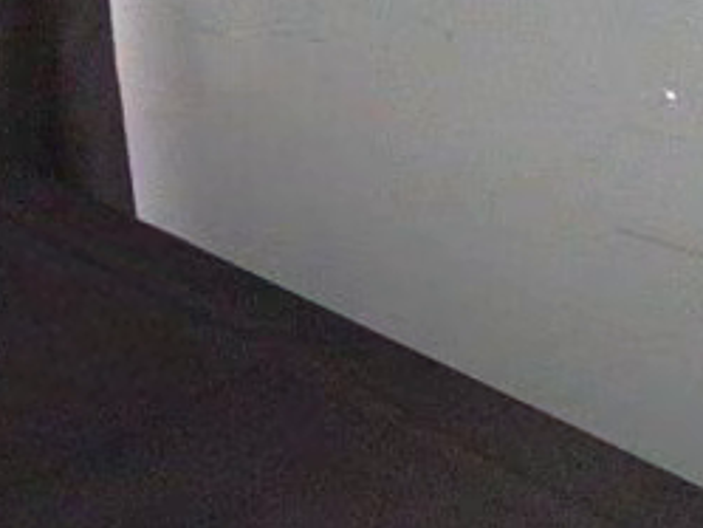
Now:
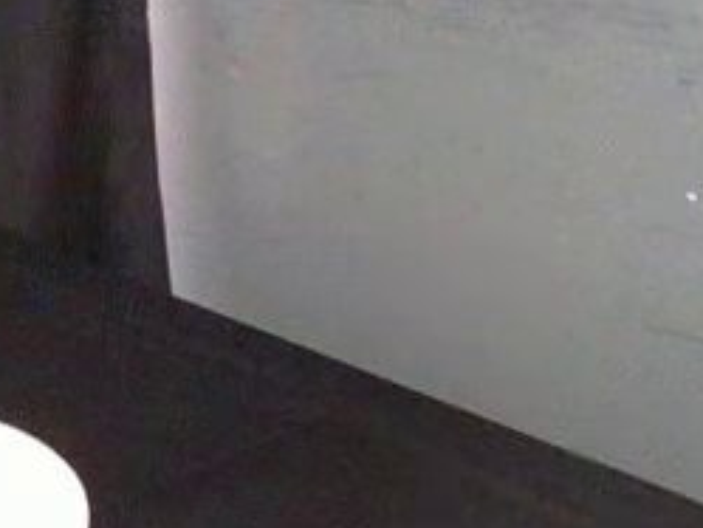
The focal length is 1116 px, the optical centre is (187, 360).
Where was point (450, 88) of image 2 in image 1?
out of view
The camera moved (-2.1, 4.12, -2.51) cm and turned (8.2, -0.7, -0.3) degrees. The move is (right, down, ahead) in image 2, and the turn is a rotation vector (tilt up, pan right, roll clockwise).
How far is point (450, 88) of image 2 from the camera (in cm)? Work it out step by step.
Same point in image 1: out of view, so can't triangulate
Estimated depth ≈ 79.6 cm
